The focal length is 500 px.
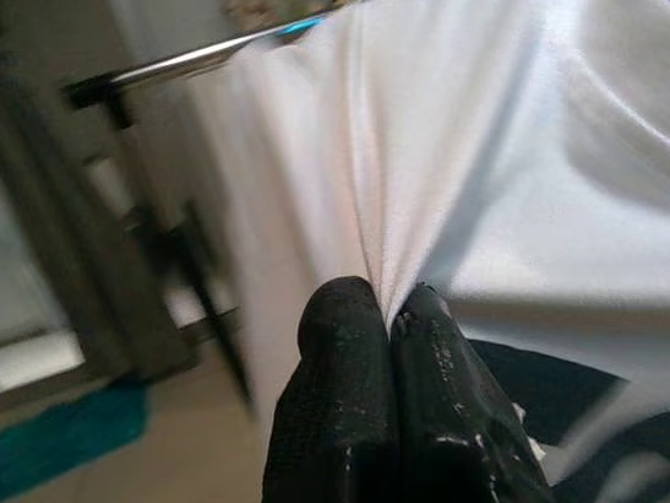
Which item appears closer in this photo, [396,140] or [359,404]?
[359,404]

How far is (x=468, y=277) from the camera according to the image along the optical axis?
0.355 feet

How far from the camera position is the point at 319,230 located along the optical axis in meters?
0.108

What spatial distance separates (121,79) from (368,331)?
58.0 cm

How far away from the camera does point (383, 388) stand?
6.6cm

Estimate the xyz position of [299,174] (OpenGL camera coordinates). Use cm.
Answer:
(-0.9, 1.8, -12.0)

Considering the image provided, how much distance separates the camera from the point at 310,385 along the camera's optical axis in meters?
0.064

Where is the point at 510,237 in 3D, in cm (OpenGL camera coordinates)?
(3.8, 0.3, -10.8)

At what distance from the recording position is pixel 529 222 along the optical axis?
0.108 metres

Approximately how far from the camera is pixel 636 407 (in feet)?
0.349

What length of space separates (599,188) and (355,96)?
0.062m

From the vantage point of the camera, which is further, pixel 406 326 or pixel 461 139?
pixel 461 139

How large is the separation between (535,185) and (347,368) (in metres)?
0.070

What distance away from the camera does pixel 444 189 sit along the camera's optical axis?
10.1cm

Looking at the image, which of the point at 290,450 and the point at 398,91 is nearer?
the point at 290,450

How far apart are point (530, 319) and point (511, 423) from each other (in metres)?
0.048

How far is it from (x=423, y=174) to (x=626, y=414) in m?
0.070

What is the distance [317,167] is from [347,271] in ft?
0.111

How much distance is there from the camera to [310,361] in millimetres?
68

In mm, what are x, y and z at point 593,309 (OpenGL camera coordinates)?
(53, -12, -100)

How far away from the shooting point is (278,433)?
0.063 metres
